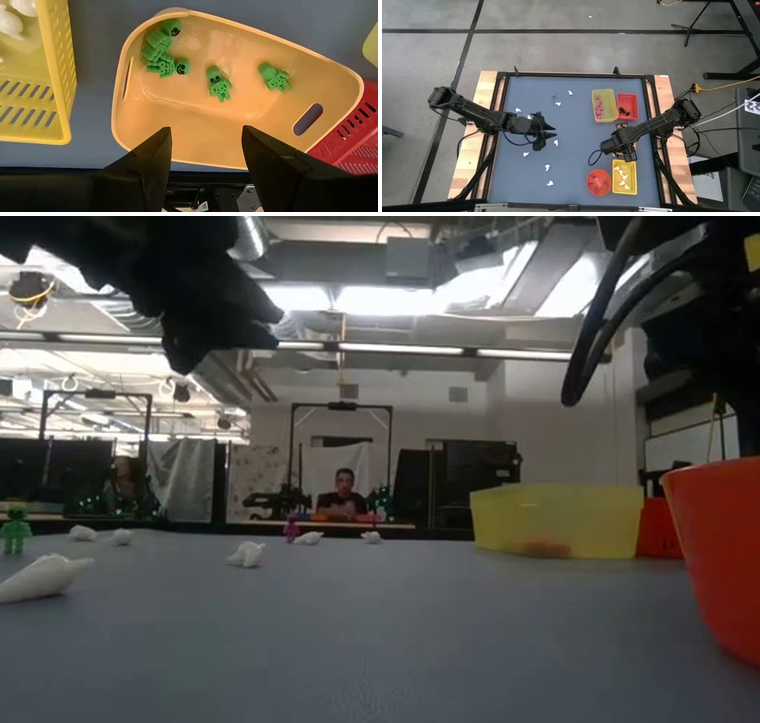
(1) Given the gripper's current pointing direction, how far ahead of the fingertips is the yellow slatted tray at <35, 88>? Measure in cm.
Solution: 5.2
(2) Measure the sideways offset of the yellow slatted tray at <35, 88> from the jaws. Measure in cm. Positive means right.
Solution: -13.4
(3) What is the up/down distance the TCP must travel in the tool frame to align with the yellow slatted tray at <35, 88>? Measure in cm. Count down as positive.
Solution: -1.5
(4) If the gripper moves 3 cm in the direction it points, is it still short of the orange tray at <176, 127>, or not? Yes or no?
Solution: Yes
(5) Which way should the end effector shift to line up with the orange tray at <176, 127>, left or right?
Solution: left
